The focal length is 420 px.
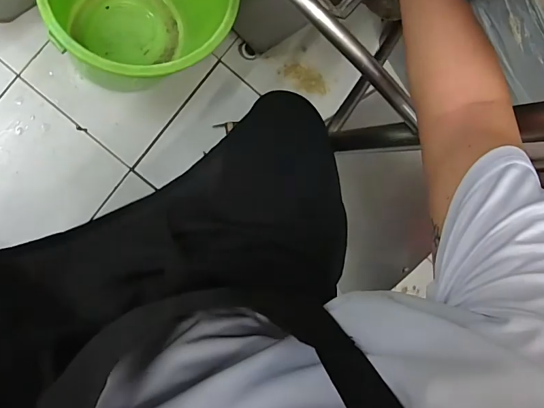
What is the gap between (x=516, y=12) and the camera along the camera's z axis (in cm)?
63.8

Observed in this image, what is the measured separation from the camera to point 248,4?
82.2 centimetres

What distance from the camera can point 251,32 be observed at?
0.83m

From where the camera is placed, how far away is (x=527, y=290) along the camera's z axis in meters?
0.19

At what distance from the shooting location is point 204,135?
0.85 meters

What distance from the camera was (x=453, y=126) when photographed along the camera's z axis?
311 mm

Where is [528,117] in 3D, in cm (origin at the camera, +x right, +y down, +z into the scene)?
(26.2, -7.2, 35.5)

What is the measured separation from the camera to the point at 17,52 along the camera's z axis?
68.0cm

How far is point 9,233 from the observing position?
27.84 inches

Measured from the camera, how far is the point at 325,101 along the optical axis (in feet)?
3.23

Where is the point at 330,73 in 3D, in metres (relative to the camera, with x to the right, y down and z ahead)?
(0.153, -0.310, 0.985)

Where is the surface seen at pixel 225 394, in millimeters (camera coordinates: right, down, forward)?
(-24, 124, 252)
